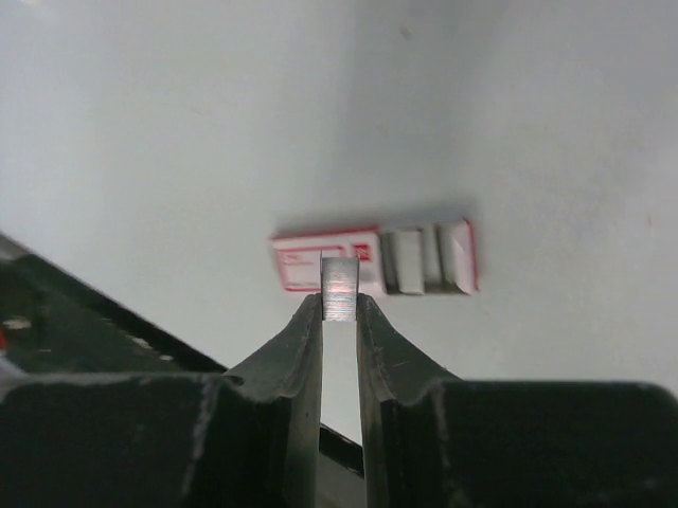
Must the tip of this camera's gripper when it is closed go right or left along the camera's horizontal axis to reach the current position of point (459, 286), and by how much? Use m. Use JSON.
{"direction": "right", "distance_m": 0.064}

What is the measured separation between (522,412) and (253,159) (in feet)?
0.81

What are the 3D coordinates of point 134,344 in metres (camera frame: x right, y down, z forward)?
(-0.175, 0.073, 0.344)

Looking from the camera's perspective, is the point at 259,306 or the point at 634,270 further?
the point at 259,306

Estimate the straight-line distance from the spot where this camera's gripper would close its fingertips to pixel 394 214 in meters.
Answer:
0.10

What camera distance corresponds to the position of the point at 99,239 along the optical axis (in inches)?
12.88

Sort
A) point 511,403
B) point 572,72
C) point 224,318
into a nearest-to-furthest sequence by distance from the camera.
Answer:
point 511,403, point 572,72, point 224,318

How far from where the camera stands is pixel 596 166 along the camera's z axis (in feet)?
0.63

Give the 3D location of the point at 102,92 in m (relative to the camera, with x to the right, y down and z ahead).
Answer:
(-0.168, -0.115, 0.286)

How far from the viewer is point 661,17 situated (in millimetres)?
168

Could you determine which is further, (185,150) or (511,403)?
(185,150)

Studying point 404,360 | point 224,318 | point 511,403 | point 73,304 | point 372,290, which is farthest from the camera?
point 73,304

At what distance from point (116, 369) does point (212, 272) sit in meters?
0.15

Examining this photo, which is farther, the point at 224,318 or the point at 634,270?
the point at 224,318

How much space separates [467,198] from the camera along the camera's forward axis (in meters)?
0.22

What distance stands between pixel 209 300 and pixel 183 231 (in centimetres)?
5.3

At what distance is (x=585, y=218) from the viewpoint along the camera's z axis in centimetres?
19.9

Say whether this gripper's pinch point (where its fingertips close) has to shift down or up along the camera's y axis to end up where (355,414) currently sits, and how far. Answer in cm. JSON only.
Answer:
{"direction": "down", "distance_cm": 9.2}

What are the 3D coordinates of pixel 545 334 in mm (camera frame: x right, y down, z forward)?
(109, 42, 223)

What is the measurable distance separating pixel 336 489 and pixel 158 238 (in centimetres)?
23.1

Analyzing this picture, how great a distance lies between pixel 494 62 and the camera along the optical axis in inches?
7.64

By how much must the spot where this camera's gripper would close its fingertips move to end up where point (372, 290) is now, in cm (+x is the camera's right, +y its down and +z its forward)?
(1.8, 0.3, 9.0)

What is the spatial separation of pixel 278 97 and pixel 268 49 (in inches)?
1.05

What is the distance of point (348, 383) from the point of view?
0.920 feet

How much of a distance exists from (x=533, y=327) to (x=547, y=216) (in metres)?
0.06

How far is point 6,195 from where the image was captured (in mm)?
354

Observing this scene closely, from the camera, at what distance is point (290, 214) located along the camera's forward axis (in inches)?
10.12
